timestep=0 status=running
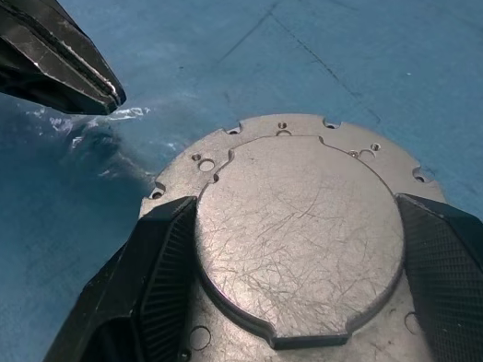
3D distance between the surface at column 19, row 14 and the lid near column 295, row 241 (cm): 10.2
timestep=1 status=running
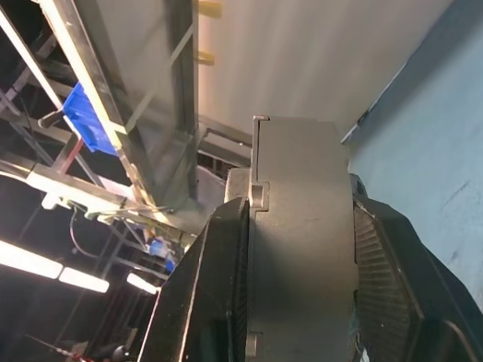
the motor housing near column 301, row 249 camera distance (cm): 8.5
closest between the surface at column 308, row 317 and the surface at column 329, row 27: surface at column 308, row 317
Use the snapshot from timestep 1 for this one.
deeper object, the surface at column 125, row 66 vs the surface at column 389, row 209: surface at column 125, row 66
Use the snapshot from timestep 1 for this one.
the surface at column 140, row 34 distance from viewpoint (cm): 50.2
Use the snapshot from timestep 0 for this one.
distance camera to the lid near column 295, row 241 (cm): 9.0
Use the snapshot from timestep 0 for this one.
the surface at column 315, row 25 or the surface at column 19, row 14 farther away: surface at column 315, row 25
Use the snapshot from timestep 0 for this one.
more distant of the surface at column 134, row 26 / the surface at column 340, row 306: surface at column 134, row 26
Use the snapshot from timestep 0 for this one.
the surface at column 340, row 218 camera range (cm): 9.3
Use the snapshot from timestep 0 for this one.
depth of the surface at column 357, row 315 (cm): 7.9
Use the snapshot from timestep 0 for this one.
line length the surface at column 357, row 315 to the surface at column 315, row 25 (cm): 18.5
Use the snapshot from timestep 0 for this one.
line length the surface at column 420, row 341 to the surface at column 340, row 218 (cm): 3.2
